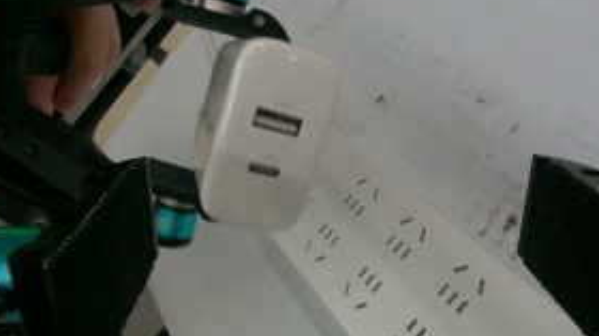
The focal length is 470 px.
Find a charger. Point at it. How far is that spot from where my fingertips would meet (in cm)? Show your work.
Where the fingertips would meet: at (325, 180), depth ≈ 11.2 cm
Charger: at (270, 97), depth ≈ 11.2 cm
Ahead = object depth − fingertip depth = 11.2 − 11.2 = 0.0 cm
Right of the fingertips ≈ -1.3 cm
Down from the fingertips ≈ -2.0 cm
Straight-line distance = √(ahead² + right² + down²) = √(0.0² + (-1.3)² + (-2.0)²) = 2.4 cm
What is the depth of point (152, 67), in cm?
59.4
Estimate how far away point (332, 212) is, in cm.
30.5
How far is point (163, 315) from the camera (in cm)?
39.8
